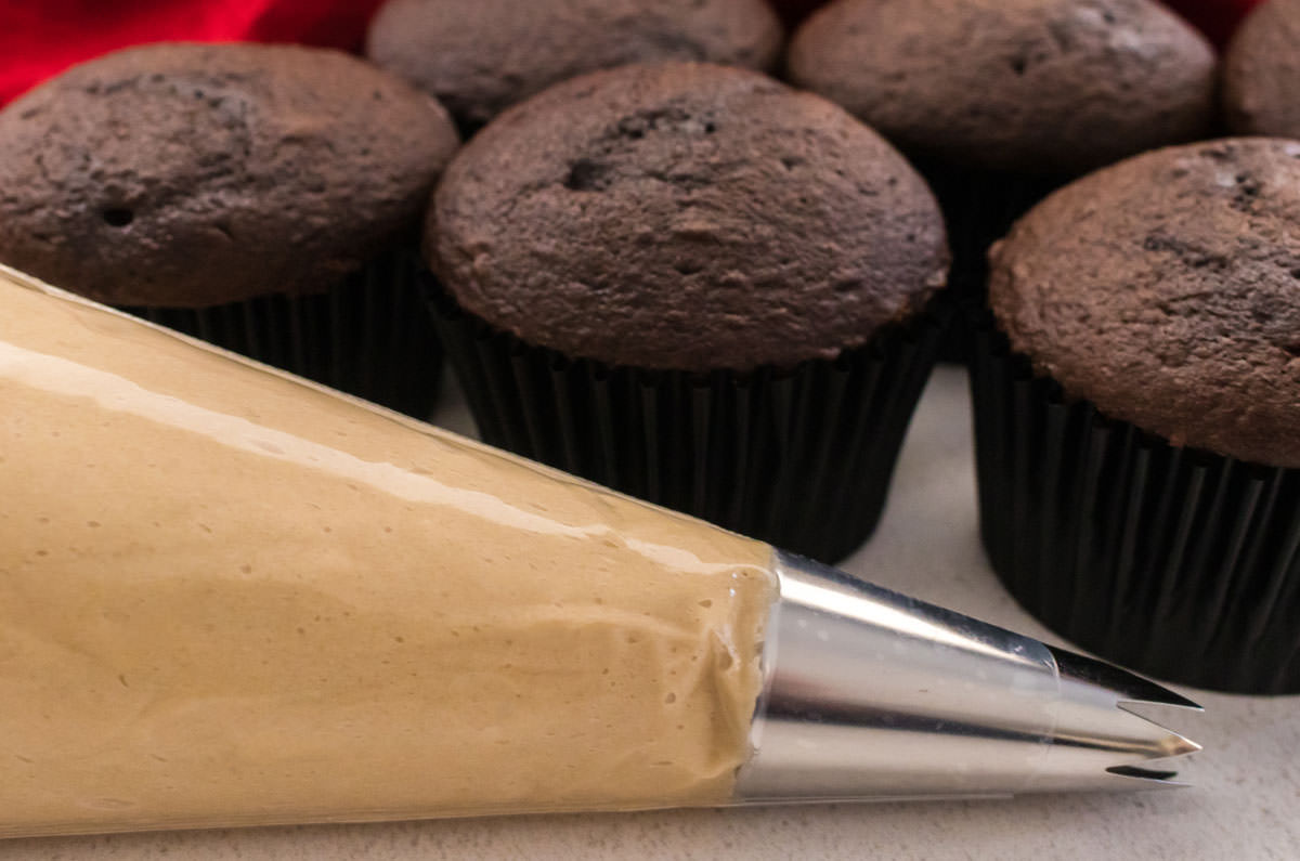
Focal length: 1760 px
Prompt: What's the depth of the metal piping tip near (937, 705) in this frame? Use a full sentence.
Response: The metal piping tip near (937, 705) is at a depth of 7.1 in.

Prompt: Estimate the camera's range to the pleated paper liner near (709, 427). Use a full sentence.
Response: The pleated paper liner near (709, 427) appears at a camera distance of 8.3 in.

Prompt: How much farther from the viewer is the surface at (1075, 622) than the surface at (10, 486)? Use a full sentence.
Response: In this image, the surface at (1075, 622) is behind the surface at (10, 486) by roughly 1.7 in.

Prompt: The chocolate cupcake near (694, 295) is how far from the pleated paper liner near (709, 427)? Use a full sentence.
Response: The 3D distance between the pleated paper liner near (709, 427) and the chocolate cupcake near (694, 295) comes to 0.7 in.

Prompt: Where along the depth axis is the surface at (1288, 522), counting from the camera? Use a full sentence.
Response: The camera is separated from the surface at (1288, 522) by 7.6 in.

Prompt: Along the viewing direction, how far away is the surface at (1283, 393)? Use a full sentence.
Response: The surface at (1283, 393) appears at a camera distance of 7.4 in.

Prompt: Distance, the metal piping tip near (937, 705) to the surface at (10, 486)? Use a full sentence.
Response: The metal piping tip near (937, 705) and the surface at (10, 486) sit about 3.7 in from each other.

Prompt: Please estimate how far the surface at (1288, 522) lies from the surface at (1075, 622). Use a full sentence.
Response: Measured point to point, the surface at (1288, 522) and the surface at (1075, 622) are 1.2 in apart.

